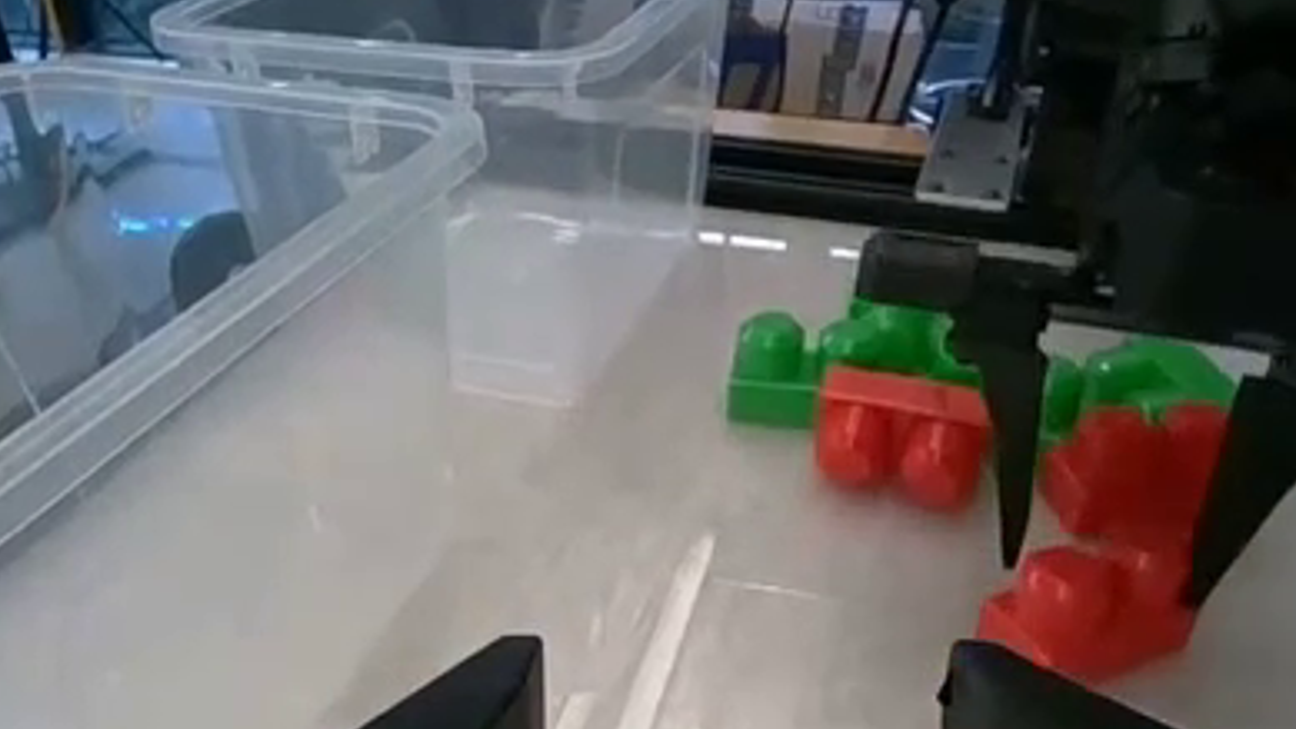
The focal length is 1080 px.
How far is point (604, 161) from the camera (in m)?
0.407
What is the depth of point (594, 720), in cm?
32.2
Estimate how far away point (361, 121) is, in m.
0.321
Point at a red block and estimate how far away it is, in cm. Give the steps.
Pixel: (1091, 620)
Edges: (981, 614), (1191, 614)
Size in the image = 1191 - 981 = 210 px
Real size ≈ 6.2 cm
Distance = focal length * real size / size in the image = 1080 * 6.2 / 210 = 31.9 cm
